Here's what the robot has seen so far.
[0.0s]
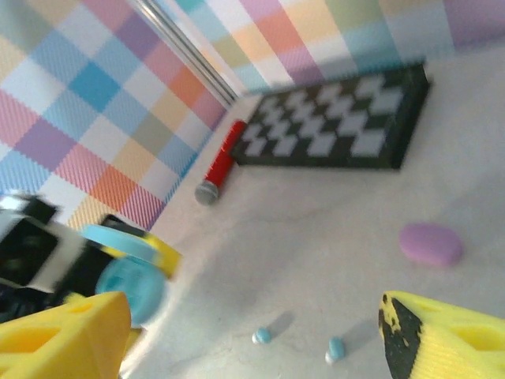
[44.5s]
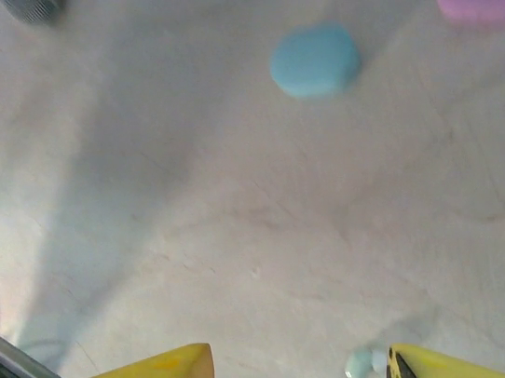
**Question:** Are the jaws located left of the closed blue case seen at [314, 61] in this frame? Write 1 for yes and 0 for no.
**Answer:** 1

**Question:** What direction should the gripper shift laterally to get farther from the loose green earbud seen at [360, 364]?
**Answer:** left

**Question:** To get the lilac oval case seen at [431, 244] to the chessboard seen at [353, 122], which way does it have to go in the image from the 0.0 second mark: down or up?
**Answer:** up

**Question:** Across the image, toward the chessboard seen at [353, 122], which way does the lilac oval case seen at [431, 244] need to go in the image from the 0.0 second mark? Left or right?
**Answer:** left

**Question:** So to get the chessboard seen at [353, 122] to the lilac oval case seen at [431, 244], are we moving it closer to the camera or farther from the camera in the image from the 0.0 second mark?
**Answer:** closer

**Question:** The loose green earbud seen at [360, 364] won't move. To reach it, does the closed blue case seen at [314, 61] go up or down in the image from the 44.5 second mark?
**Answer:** down

